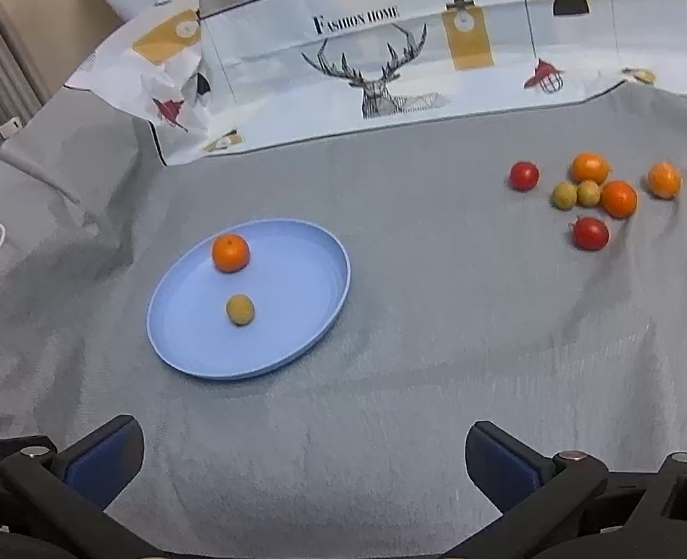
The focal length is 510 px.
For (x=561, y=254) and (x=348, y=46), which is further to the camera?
(x=348, y=46)

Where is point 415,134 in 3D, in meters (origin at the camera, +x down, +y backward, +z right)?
(-0.183, -0.624, 0.092)

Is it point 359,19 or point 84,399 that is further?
point 359,19

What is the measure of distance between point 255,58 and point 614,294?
61.9cm

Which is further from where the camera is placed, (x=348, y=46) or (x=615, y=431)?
(x=348, y=46)

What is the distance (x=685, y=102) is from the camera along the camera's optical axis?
505 mm

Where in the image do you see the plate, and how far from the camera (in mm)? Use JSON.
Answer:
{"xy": [310, 323], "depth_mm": 436}

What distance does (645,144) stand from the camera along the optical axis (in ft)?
1.655

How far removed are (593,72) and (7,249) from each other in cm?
74.4

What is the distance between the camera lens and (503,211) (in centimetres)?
49.0

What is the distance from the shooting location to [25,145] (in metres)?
0.482

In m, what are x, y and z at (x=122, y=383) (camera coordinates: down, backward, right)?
(0.096, -0.438, -0.205)

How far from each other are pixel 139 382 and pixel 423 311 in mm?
261

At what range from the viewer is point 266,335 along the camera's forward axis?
439mm

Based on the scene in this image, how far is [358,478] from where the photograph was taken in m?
0.334

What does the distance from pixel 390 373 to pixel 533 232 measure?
0.646ft

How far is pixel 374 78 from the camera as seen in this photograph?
2.402 feet

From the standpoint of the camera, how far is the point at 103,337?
1.596 feet

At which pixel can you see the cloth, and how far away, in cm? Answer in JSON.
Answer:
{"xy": [446, 323], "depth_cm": 41.1}
